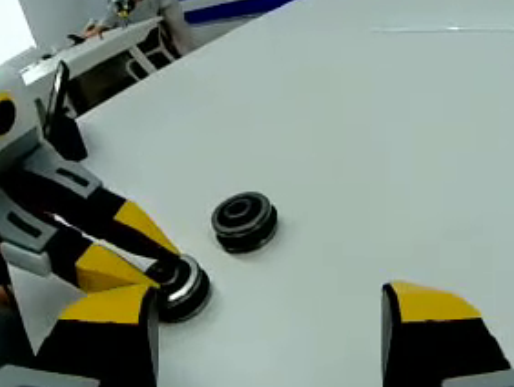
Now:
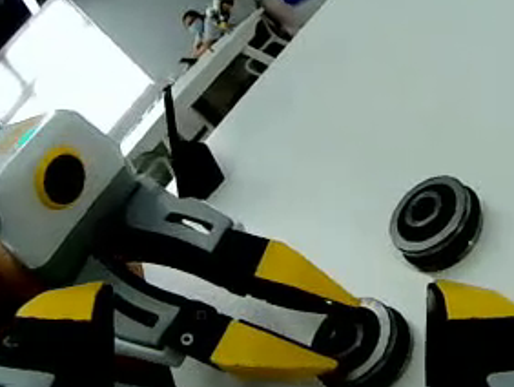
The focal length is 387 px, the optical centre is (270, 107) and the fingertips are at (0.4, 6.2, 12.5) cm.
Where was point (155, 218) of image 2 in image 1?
[48, 168]
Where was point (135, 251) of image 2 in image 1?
[29, 187]
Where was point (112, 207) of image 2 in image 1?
[20, 152]
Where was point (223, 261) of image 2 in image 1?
[92, 206]
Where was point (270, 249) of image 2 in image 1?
[126, 205]
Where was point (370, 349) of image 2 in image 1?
[181, 284]
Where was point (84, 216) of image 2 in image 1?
[4, 149]
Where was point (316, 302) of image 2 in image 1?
[152, 246]
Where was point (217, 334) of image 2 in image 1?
[82, 250]
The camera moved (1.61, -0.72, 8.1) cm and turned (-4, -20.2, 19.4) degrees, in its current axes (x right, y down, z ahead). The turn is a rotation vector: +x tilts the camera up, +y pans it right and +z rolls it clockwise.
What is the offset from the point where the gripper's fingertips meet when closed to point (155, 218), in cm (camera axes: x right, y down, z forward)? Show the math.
In image 1: (48, 168)
Lens distortion: too large to triangulate
Depth by eye ~ 17.8 cm
Right of the camera ~ -5.6 cm
Down from the camera ~ 5.4 cm
From the fingertips = (right, down, depth) - fingertips = (-5.6, 5.4, 17.8) - (0.4, 6.2, 12.5) = (-6.0, -0.8, 5.3) cm
Would closing now pinch that exact spot? no
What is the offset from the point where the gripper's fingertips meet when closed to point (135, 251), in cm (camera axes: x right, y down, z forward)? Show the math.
In image 1: (29, 187)
Lens distortion: too large to triangulate
Depth by eye ~ 18.0 cm
Right of the camera ~ -6.9 cm
Down from the camera ~ 7.3 cm
From the fingertips = (right, down, depth) - fingertips = (-6.9, 7.3, 18.0) - (0.4, 6.2, 12.5) = (-7.3, 1.1, 5.5) cm
Would closing now pinch that exact spot? no
